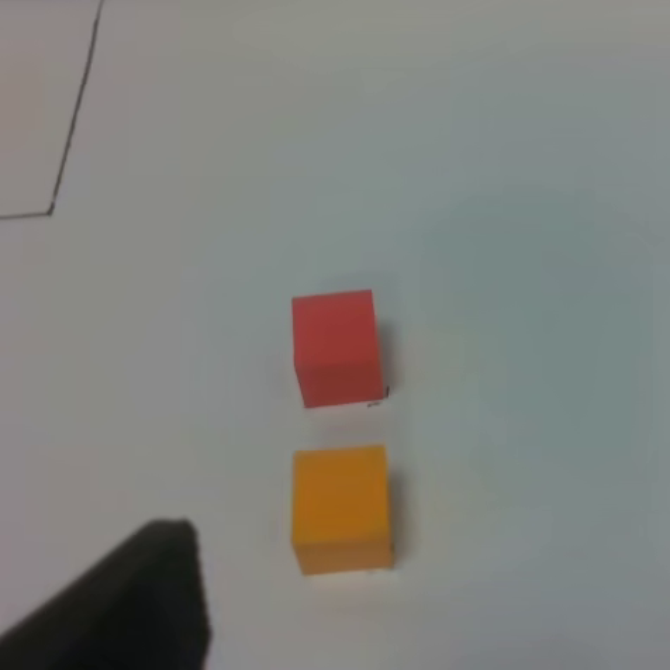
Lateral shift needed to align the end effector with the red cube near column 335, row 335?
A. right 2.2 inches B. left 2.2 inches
B
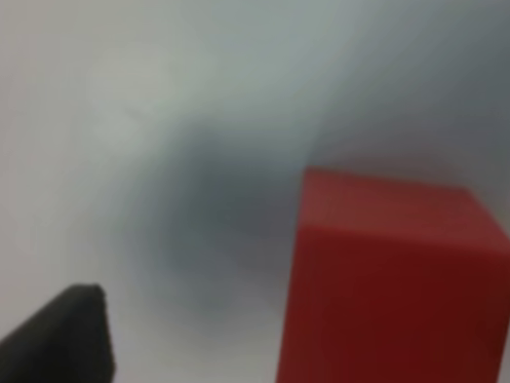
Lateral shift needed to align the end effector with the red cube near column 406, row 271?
right 0.6 inches
